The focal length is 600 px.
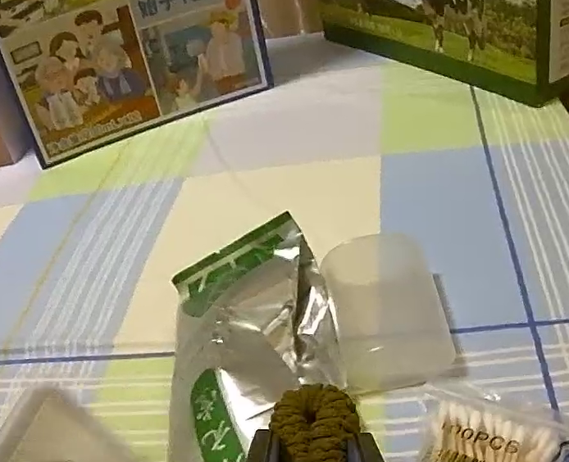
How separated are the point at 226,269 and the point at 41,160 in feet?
0.94

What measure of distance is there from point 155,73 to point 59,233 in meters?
0.17

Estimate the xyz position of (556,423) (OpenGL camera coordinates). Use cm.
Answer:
(11.4, -7.9, -23.1)

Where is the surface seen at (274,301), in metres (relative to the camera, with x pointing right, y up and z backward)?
(-0.005, -0.032, -0.284)

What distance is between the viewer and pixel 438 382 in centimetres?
26.9

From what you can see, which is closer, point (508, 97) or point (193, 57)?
point (508, 97)

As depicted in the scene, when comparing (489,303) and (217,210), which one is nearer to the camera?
(489,303)

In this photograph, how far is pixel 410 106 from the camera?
48.8 cm

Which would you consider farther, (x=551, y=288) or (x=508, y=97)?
(x=508, y=97)

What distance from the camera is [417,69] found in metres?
0.54

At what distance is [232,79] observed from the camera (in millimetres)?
544

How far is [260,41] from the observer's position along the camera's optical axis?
0.54 m

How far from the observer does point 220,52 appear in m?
0.53

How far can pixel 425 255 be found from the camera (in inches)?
13.46

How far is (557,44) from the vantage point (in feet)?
1.42

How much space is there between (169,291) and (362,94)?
10.17 inches

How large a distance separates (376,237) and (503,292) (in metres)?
0.09
